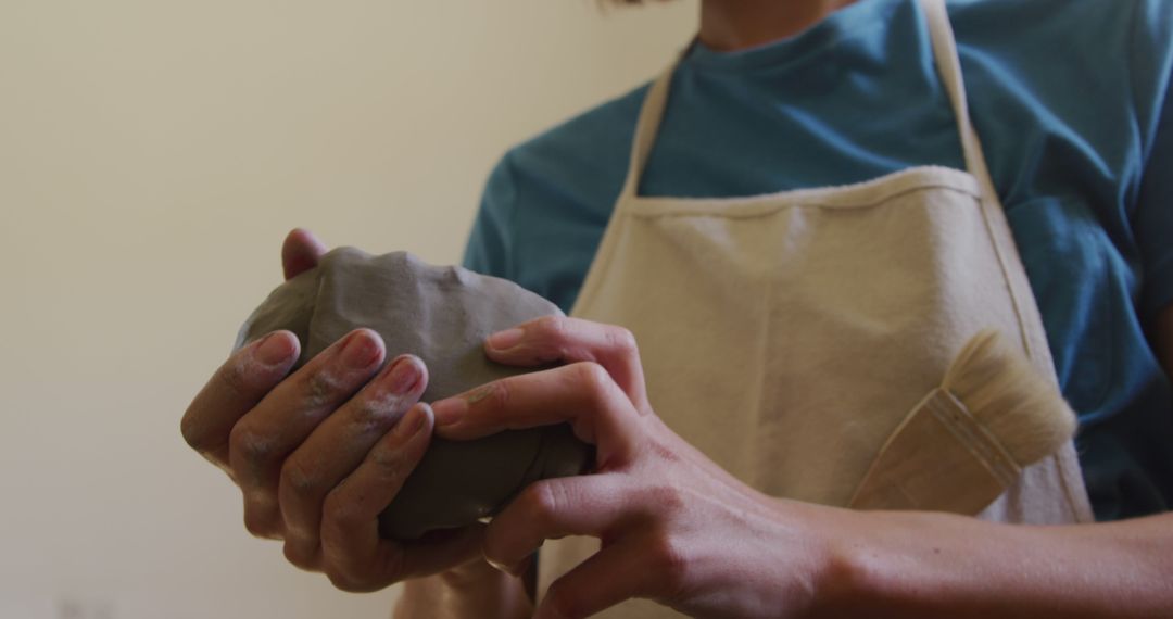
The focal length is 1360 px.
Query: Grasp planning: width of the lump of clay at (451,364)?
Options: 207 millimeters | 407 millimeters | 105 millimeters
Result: 105 millimeters
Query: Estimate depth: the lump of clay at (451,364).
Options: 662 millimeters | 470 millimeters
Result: 470 millimeters
